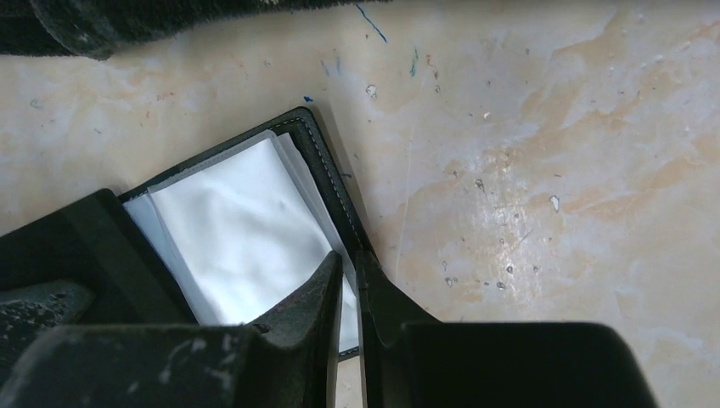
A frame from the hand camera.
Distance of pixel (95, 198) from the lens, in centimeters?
15.2
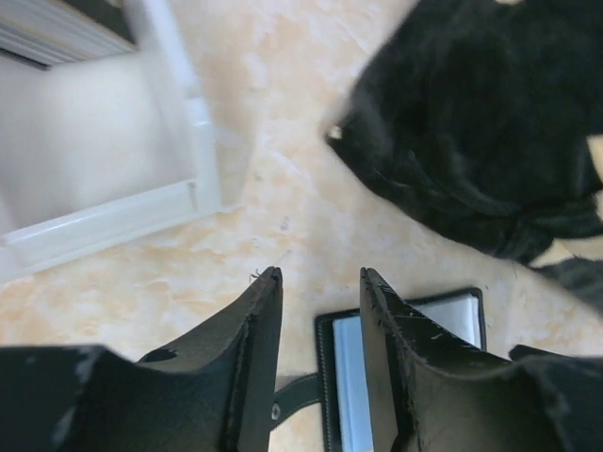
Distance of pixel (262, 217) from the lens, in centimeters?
28.8
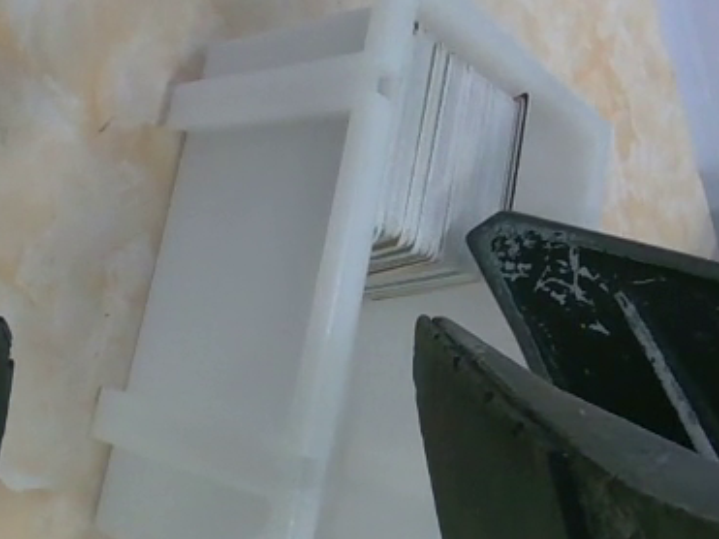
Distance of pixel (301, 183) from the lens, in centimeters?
20.3
